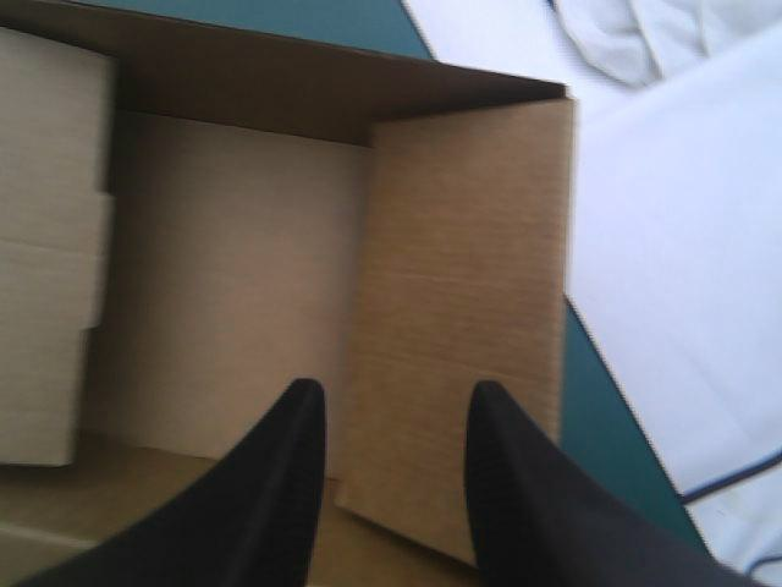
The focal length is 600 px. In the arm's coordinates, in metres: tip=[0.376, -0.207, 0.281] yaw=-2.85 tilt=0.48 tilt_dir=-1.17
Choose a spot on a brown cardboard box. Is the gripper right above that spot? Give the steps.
Brown cardboard box: pixel (251, 231)
Spot straight below the gripper: (411, 369)
Gap right in the picture ≈ -0.077 m
Gap up in the picture ≈ 0.067 m
Picture right, in the arm's axes = (cos(yaw), sin(yaw)) = (cos(-2.85), sin(-2.85)) = (-0.958, -0.287)
Picture up, in the arm's axes = (-sin(yaw), cos(yaw)) = (0.287, -0.958)
Move = gap right × picture right + gap up × picture up = -0.077 × (-0.958, -0.287) + 0.067 × (0.287, -0.958) = (0.093, -0.042) m
Goal = tip + move = (0.376, -0.207) + (0.093, -0.042) = (0.469, -0.249) m
Length of the move = √(0.093² + (-0.042)²) = 0.102 m
Lined up (within 0.02 m)? 0.102 ≥ 0.02, so no
